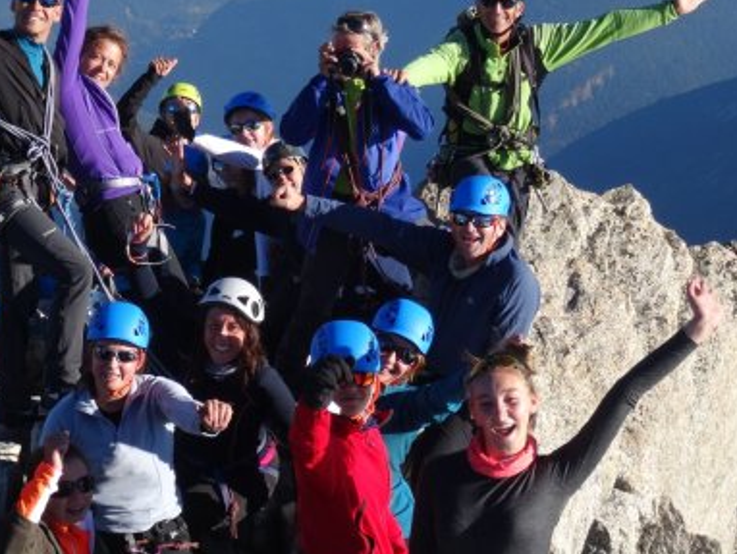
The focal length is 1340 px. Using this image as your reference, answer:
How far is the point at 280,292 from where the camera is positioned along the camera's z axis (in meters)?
12.7

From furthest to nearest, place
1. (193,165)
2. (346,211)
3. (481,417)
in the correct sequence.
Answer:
(193,165), (346,211), (481,417)

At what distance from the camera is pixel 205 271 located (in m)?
13.7

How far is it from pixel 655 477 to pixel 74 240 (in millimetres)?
7041

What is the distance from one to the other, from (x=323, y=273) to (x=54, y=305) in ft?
7.67

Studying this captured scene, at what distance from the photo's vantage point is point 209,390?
31.5 feet

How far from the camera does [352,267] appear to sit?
12017 mm

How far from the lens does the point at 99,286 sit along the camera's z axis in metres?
12.5

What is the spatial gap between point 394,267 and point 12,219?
3.42m

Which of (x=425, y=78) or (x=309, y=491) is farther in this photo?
(x=425, y=78)

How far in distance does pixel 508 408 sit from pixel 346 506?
4.41 ft

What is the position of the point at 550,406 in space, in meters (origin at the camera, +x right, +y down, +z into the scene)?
(1.79, 1.27, 13.34)

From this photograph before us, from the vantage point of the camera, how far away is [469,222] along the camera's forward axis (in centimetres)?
1025

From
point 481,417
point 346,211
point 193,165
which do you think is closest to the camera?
point 481,417

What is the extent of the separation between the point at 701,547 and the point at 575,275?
3833 millimetres

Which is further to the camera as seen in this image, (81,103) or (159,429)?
(81,103)

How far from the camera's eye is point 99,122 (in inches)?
473

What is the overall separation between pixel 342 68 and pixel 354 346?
3.69 m

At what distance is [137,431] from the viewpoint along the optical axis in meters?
8.95

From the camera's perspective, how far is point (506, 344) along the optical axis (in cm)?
887

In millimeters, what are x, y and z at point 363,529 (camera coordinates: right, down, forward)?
(-31, 1594, 8482)

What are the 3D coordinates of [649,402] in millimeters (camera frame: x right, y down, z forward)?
(3058, 1370, 14896)

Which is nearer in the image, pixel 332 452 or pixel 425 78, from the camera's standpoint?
pixel 332 452
